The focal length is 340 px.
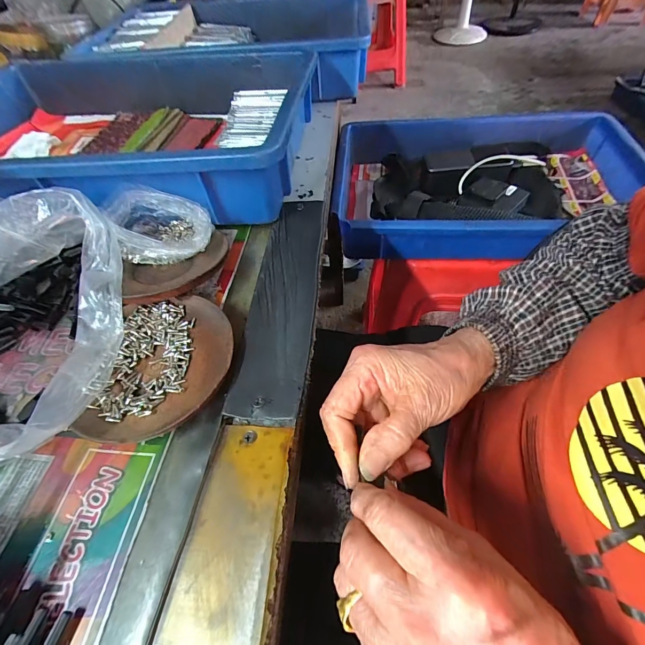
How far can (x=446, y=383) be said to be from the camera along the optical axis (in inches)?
8.07

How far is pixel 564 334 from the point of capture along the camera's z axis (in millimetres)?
258

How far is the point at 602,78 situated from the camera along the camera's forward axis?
6.223 feet

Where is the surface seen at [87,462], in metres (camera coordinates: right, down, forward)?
(-0.147, 0.087, 0.210)

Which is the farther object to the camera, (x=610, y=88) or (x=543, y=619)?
(x=610, y=88)

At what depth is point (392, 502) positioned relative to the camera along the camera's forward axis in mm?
155

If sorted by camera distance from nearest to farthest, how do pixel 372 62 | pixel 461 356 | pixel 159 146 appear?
pixel 461 356 → pixel 159 146 → pixel 372 62

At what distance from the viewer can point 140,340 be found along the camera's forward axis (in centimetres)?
25.2

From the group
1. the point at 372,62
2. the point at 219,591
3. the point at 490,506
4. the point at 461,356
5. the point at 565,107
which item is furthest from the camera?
the point at 372,62

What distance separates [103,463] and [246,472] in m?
0.091

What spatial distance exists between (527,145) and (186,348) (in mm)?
655

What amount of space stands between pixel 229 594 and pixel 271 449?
0.071 meters

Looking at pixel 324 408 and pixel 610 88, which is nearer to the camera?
pixel 324 408

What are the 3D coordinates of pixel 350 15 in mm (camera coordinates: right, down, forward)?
(53, -578, 632)

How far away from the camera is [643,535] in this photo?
0.158 m

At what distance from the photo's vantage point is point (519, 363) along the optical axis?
252 mm

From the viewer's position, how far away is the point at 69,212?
0.926 feet

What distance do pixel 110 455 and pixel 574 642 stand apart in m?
0.250

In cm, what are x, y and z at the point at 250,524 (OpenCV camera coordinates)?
(-3.9, 11.0, 18.3)

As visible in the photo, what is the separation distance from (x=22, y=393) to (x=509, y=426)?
0.362 m

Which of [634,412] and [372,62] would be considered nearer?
[634,412]

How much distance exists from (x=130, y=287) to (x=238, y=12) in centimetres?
69.2

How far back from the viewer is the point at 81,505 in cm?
19.5
